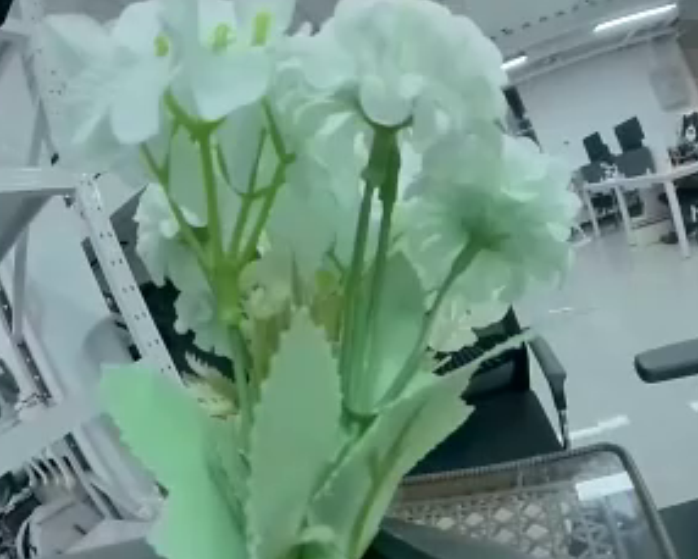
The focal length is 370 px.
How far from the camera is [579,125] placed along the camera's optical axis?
14.645ft

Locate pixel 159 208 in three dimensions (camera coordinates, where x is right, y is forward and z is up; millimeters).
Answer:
(-50, 92, 20)

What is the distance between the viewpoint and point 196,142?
3.14 inches

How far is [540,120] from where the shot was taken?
15.479 feet

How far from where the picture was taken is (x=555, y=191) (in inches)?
3.70

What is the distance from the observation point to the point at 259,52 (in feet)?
0.25

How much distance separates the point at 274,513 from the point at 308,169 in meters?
0.08

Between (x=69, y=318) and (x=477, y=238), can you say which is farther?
(x=69, y=318)

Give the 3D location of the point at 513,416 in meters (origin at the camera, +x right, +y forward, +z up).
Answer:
(0.485, 0.982, -0.383)

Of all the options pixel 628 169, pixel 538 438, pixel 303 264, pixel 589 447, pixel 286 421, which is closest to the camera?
pixel 286 421

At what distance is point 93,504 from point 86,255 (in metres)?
0.81

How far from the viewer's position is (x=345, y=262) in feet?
0.29

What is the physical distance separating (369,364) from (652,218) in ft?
13.73

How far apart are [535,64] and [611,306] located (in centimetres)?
359.6

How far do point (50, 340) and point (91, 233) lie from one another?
478 mm

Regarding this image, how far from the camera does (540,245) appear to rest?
9.4 centimetres

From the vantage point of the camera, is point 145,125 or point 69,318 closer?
point 145,125

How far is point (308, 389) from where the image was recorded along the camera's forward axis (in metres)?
0.07

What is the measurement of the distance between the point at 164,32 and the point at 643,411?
187.9cm

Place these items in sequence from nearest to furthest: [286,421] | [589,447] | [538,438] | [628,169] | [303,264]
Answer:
[286,421]
[303,264]
[589,447]
[538,438]
[628,169]

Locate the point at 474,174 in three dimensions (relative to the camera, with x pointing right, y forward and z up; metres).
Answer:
(0.031, 0.089, 0.026)

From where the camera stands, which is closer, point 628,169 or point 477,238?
point 477,238

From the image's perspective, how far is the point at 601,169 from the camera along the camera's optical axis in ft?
12.06
